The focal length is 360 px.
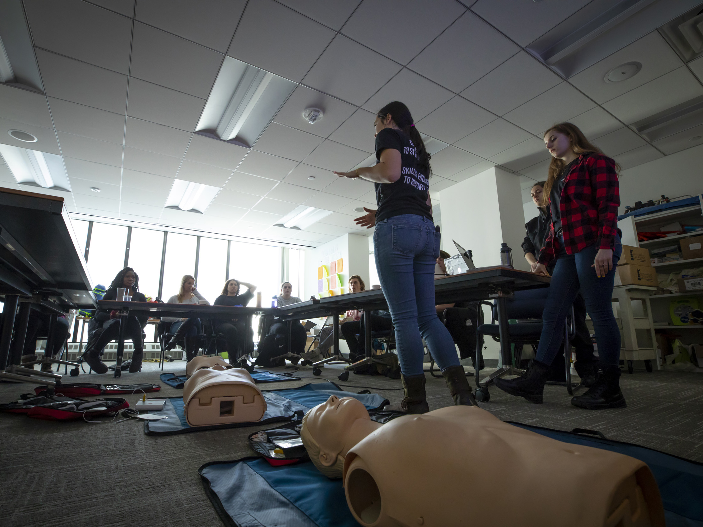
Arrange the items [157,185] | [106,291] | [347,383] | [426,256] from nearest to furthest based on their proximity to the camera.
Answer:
[426,256], [347,383], [106,291], [157,185]

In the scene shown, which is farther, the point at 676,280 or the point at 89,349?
the point at 676,280

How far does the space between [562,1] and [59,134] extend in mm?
4920

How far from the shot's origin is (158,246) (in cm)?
746

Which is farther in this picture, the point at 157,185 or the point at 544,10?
the point at 157,185

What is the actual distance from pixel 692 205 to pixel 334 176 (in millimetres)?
4052

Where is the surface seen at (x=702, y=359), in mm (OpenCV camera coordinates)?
(3326, 917, 3551)

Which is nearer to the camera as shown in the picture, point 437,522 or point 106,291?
point 437,522

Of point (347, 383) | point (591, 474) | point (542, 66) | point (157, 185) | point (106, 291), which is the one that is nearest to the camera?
point (591, 474)

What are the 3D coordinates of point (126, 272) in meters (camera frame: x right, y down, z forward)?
(-2.50, 0.10, 3.90)

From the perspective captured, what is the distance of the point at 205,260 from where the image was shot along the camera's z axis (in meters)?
7.95

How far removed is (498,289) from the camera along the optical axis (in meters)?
1.89

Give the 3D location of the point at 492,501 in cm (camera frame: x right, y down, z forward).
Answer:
(15, 26, 39)

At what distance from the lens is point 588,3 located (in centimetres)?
258

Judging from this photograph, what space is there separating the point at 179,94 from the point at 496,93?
9.73 feet

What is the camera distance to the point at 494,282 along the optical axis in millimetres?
1836

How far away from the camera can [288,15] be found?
2.55 metres

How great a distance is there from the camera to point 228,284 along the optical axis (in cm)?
468

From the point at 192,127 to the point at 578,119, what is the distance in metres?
4.11

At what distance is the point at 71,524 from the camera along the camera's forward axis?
548 millimetres

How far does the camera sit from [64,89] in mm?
3203

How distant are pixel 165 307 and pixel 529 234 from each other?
10.1 ft

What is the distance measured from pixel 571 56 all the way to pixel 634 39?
41cm
